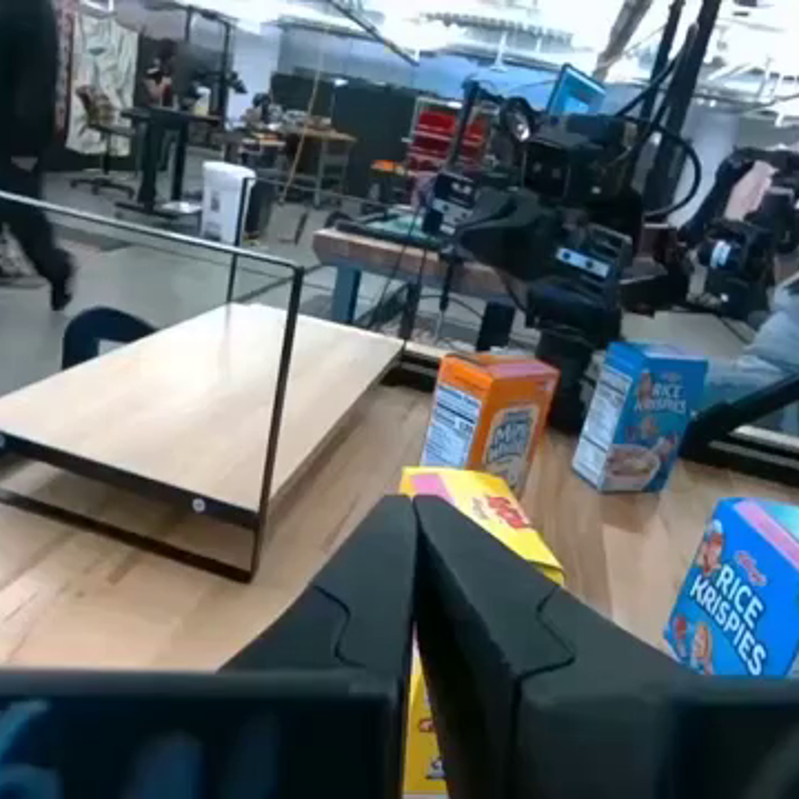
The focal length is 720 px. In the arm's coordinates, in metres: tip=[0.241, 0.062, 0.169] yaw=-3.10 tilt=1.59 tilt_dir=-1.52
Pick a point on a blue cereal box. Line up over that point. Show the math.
Blue cereal box: pixel (789, 611)
Spot straight below the gripper: below the image
Offset right in the image ≈ 0.164 m
Offset up in the image ≈ 0.128 m
Image right, in the arm's axes = (cos(yaw), sin(yaw)) = (cos(-3.10), sin(-3.10)) = (-0.999, -0.042)
Image up, in the arm's axes = (-sin(yaw), cos(yaw)) = (0.042, -0.999)
Move = offset right × image right + offset up × image up = 0.164 × (-0.999, -0.042) + 0.128 × (0.042, -0.999) = (-0.158, -0.135) m
Goal = tip + move = (0.241, 0.062) + (-0.158, -0.135) = (0.083, -0.073) m
Distance to move = √((-0.158)² + (-0.135)²) = 0.208 m
Lined up already (within 0.02 m)? 0.208 ≥ 0.02, so no
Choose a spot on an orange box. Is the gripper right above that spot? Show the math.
Orange box: pixel (493, 391)
Spot straight below the gripper: below the image
Offset right in the image ≈ 0.089 m
Offset up in the image ≈ 0.334 m
Image right, in the arm's axes = (cos(yaw), sin(yaw)) = (cos(-3.10), sin(-3.10)) = (-0.999, -0.042)
Image up, in the arm's axes = (-sin(yaw), cos(yaw)) = (0.042, -0.999)
Move = offset right × image right + offset up × image up = 0.089 × (-0.999, -0.042) + 0.334 × (0.042, -0.999) = (-0.075, -0.337) m
Goal = tip + move = (0.241, 0.062) + (-0.075, -0.337) = (0.166, -0.275) m
Distance to move = √((-0.075)² + (-0.337)²) = 0.345 m
Lined up (within 0.02 m)? 0.345 ≥ 0.02, so no
